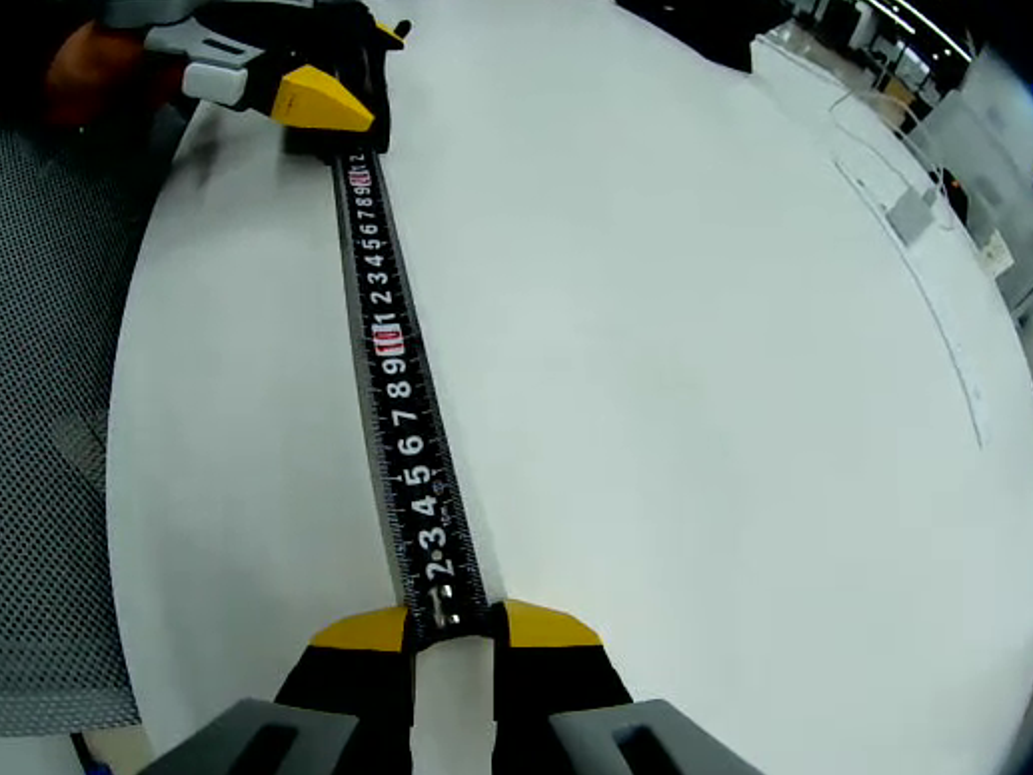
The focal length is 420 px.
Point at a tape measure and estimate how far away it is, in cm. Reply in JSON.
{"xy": [414, 476], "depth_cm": 12.3}
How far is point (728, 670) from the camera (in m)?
0.109
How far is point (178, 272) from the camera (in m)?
0.176
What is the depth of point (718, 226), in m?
0.184
